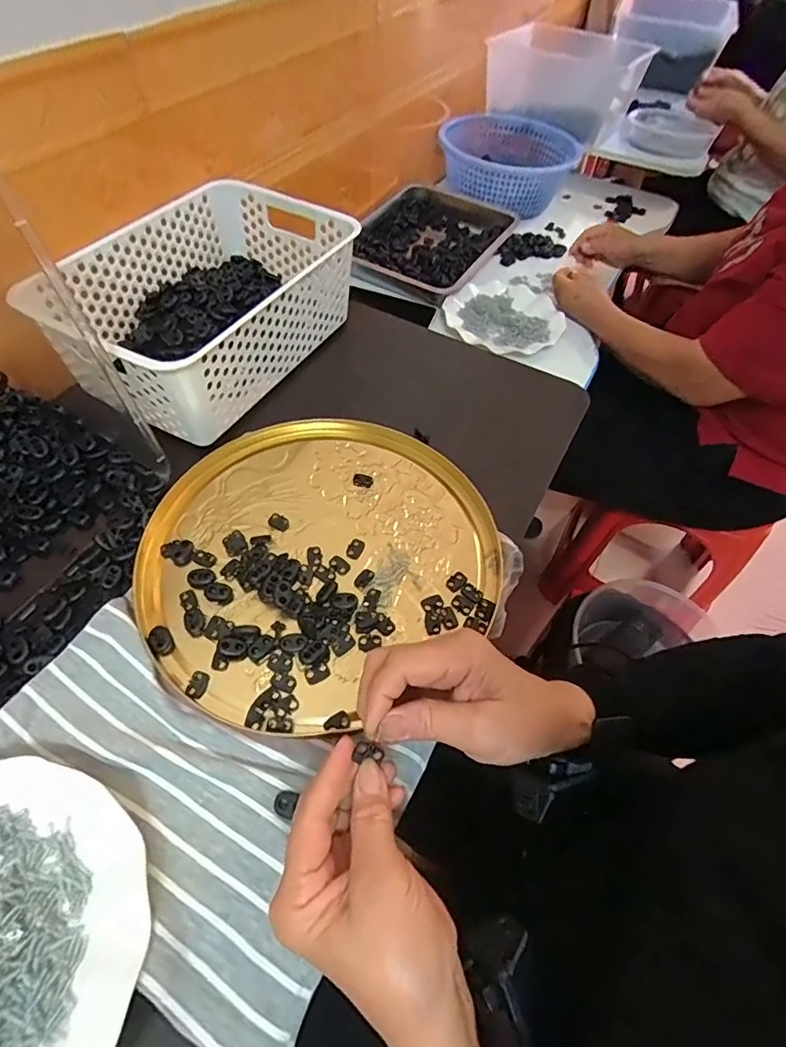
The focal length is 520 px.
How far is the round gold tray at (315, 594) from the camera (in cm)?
44.4
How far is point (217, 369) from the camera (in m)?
0.501
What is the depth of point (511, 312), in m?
0.812
